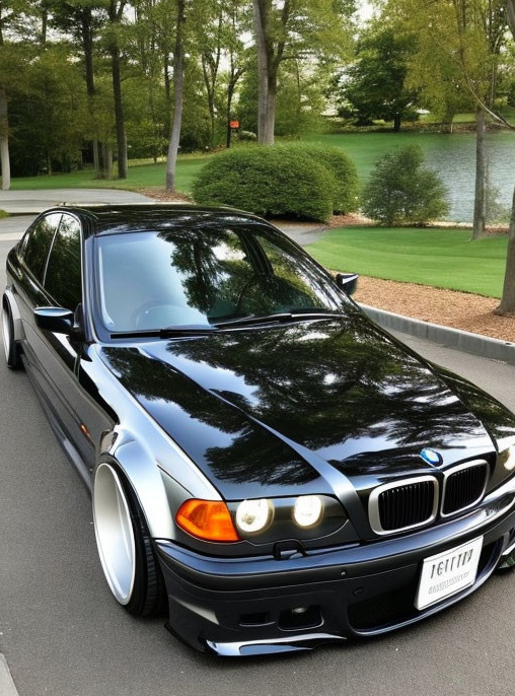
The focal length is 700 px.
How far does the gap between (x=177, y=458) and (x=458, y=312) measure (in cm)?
676

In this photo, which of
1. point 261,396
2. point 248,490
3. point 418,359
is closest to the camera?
point 248,490

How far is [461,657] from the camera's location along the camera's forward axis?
259 cm

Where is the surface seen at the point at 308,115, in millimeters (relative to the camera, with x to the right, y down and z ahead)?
(3991, -18112, 54480)

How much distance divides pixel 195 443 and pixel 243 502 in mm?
347

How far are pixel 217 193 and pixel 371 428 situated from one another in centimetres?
1774

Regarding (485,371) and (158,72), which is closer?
(485,371)

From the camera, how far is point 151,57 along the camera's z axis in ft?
143

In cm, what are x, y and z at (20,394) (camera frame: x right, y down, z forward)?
(-186, 36, 556)

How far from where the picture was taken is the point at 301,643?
2.45 meters

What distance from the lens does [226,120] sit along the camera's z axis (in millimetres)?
64059

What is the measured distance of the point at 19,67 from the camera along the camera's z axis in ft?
99.8

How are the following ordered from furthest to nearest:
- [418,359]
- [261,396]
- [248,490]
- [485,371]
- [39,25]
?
[39,25] > [485,371] > [418,359] > [261,396] > [248,490]

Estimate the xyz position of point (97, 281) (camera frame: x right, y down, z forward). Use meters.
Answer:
(-0.84, -0.35, 3.70)

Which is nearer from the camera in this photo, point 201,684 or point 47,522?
point 201,684

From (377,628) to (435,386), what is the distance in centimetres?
115

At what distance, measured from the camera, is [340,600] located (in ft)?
7.88

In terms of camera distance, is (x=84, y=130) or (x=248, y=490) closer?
(x=248, y=490)

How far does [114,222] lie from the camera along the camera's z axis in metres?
4.14

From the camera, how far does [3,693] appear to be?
243cm

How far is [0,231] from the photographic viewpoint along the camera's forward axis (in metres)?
17.7

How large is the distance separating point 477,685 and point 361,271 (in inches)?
392

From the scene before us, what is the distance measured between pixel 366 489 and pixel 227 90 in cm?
7075
